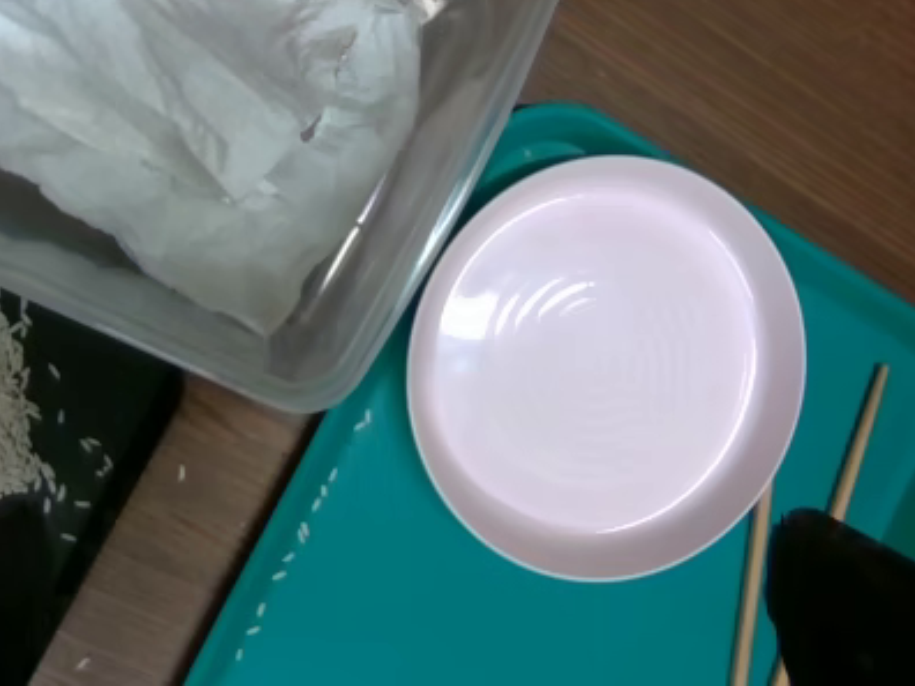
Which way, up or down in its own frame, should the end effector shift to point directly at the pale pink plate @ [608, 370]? Down.
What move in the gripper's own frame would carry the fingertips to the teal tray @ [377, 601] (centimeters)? Left 1.6 centimeters, then down 20.7 centimeters, then forward 16.5 centimeters.
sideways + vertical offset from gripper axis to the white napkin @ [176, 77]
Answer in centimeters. Left 7.9 centimeters, then up 2.1 centimeters.
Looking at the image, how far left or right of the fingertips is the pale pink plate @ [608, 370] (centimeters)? Right 9.0 centimeters.
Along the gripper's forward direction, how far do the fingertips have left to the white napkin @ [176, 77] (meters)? Roughly 0.181 meters.
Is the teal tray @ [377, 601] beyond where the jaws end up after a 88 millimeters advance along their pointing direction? Yes.
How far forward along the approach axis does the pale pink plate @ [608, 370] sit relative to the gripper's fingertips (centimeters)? Roughly 22.1 centimeters.
